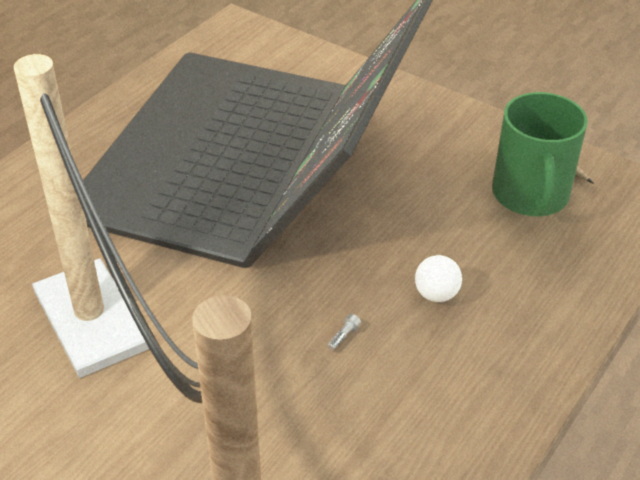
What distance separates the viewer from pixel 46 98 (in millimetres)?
727

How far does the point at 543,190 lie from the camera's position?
3.137 ft

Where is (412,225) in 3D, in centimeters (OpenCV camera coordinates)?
(9.3, -1.5, 101.1)

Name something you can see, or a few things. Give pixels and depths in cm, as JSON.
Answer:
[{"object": "bolt", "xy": [345, 330], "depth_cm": 89.5}, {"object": "ball", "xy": [438, 278], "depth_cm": 90.6}]

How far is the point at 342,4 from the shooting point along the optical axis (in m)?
2.541

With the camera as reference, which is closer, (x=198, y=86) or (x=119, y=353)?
(x=119, y=353)

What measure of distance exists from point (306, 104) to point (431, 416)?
0.434m

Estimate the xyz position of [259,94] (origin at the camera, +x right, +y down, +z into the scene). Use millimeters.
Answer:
(-69, -166, 1148)

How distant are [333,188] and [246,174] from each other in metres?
0.092

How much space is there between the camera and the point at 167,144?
42.63 inches

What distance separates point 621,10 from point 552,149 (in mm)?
1728

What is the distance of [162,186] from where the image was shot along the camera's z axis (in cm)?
103.3

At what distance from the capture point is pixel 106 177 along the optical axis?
1.043 m

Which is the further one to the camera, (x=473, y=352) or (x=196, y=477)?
(x=473, y=352)

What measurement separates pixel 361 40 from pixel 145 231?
60.53 inches

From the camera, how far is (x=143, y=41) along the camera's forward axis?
241.3cm

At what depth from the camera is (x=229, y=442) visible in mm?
563

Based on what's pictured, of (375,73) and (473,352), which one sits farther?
(375,73)
